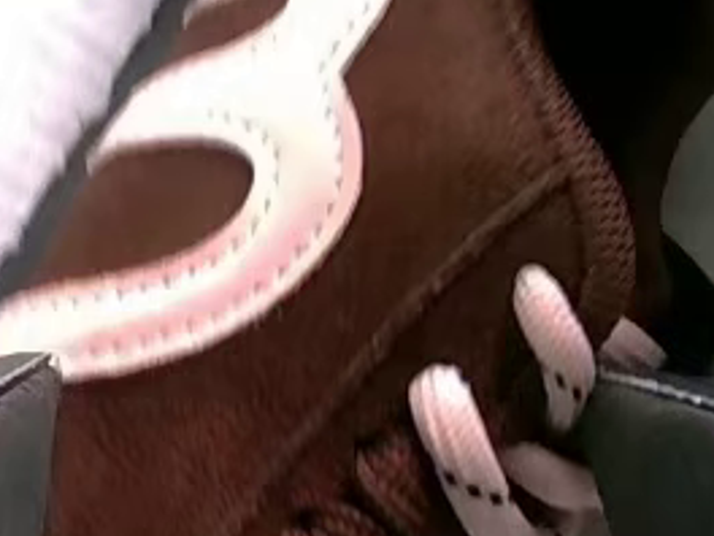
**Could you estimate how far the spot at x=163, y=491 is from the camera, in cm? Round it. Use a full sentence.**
The distance between the lens and the spot at x=163, y=491 is 11 cm.

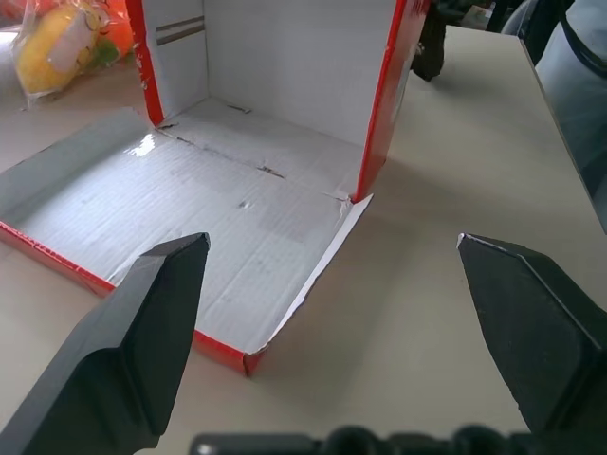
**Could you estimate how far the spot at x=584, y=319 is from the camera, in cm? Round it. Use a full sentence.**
The distance between the lens and the spot at x=584, y=319 is 6 cm.

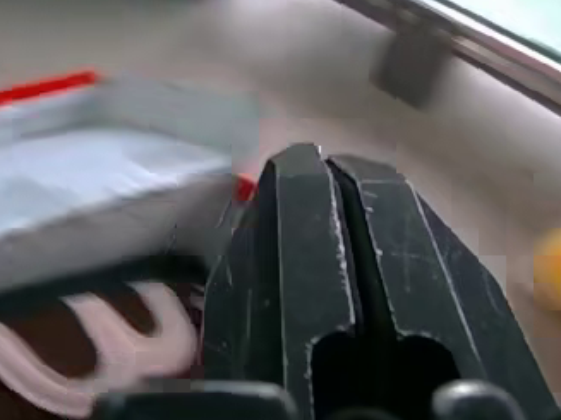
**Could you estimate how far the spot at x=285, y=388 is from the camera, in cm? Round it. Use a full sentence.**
The distance between the lens and the spot at x=285, y=388 is 6 cm.

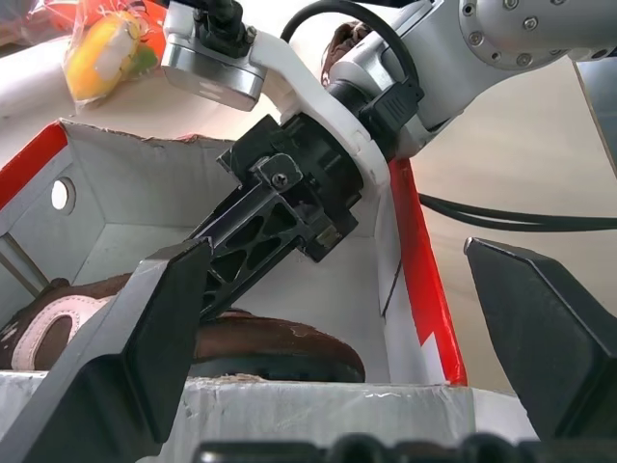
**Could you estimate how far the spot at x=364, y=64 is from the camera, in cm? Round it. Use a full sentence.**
The distance between the lens and the spot at x=364, y=64 is 16 cm.

